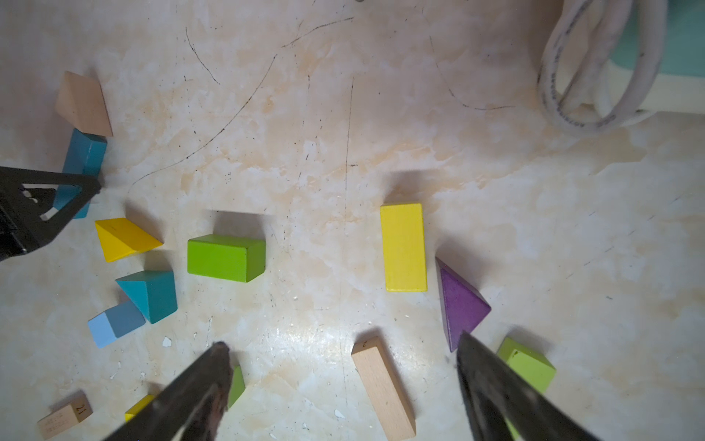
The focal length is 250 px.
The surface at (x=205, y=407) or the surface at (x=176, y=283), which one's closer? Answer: The surface at (x=205, y=407).
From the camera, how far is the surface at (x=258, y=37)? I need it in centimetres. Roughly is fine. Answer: 22cm.
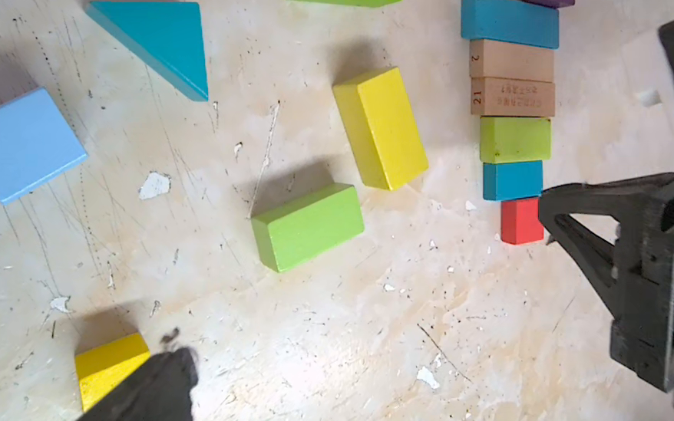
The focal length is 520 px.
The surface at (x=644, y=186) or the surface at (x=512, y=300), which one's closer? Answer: The surface at (x=644, y=186).
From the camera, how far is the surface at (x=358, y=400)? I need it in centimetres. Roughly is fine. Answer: 33cm.
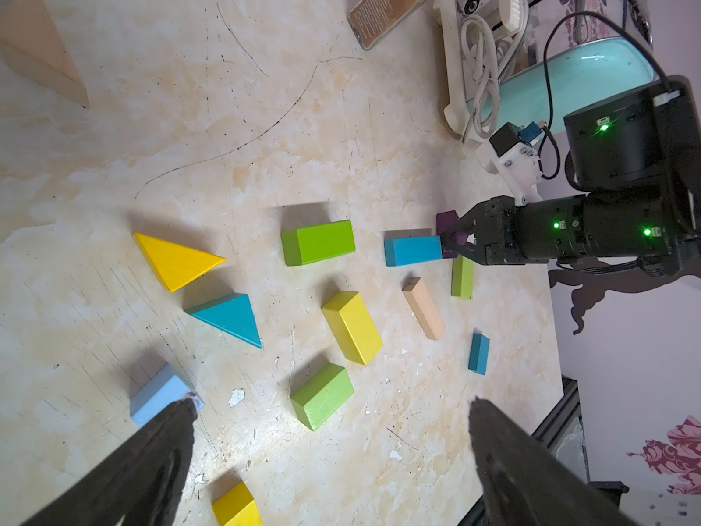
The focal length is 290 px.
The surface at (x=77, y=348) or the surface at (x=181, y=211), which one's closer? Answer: The surface at (x=77, y=348).
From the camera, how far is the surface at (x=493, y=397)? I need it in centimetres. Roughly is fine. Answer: 49cm.
